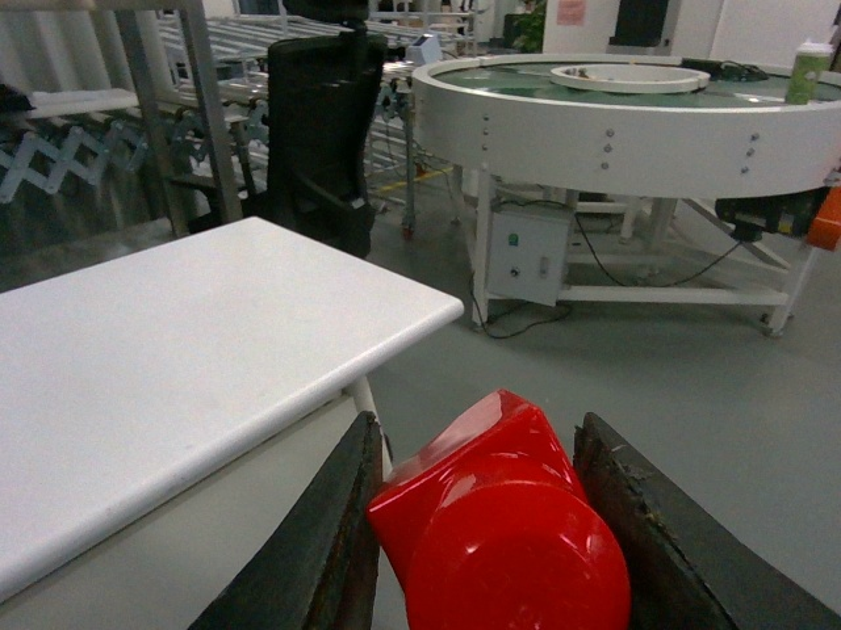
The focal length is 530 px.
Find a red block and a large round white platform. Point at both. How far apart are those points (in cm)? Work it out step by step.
Red block: pixel (506, 526), depth ≈ 6.5 cm
Large round white platform: pixel (619, 125), depth ≈ 144.3 cm
Difference across the image ≈ 78.2 cm
Depth difference = 144.3 − 6.5 = 137.8 cm
Total distance = √(difference across the image² + depth difference²) = √(78.2² + 137.8²) = 158.4 cm
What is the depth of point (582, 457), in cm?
9.6
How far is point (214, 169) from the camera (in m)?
1.234
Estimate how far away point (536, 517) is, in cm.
6.6
